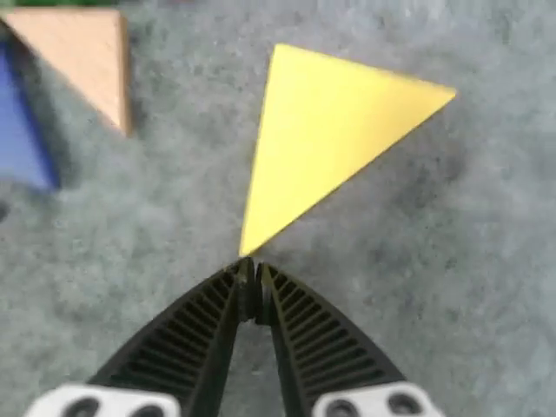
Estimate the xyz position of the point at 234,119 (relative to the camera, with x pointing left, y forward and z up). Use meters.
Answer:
(0.012, 0.129, 0.028)

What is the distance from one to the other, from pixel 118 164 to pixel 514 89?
0.482 feet

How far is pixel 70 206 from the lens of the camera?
0.122 metres

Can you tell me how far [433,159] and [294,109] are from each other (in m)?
0.056

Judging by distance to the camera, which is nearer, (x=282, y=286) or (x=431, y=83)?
(x=282, y=286)

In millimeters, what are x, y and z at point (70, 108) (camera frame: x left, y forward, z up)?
(62, 121, 29)

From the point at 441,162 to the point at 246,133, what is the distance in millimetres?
73

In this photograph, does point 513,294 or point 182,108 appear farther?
point 513,294

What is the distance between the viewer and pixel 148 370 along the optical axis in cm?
8.3

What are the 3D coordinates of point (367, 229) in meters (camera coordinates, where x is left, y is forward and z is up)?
(-0.033, 0.139, -0.009)

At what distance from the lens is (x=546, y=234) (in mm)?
156

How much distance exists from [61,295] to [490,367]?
154 millimetres

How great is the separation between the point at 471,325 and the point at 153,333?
118 mm

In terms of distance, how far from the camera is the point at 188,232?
0.127m

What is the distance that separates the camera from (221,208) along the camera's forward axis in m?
0.129

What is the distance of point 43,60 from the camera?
4.72 inches

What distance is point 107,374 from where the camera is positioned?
8.0 centimetres

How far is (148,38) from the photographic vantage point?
124mm

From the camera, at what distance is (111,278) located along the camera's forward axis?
0.406ft

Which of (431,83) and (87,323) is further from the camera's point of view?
(431,83)

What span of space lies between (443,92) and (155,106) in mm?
98
